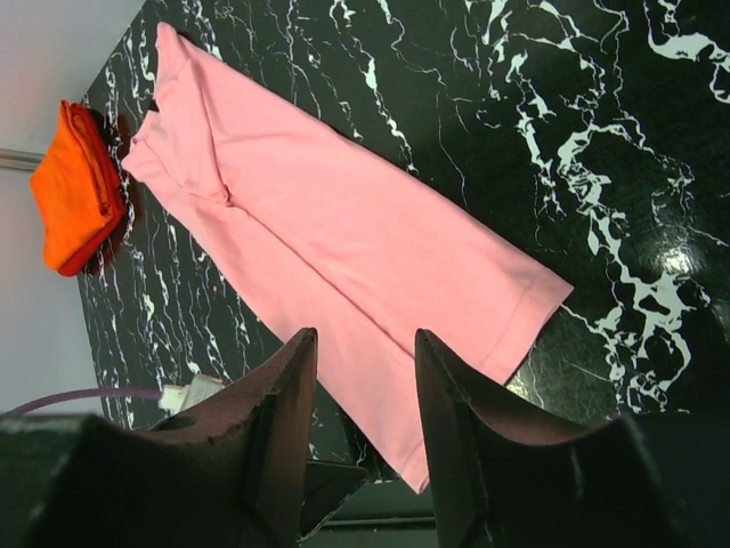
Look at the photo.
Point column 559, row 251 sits 318 millimetres from the camera.
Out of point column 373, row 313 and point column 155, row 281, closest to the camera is point column 373, row 313.
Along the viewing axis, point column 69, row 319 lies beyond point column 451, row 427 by 763 millimetres.
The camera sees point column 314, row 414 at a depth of 472 millimetres.
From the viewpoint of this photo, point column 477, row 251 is 350 millimetres away.
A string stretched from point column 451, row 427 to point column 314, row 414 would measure 414 millimetres.
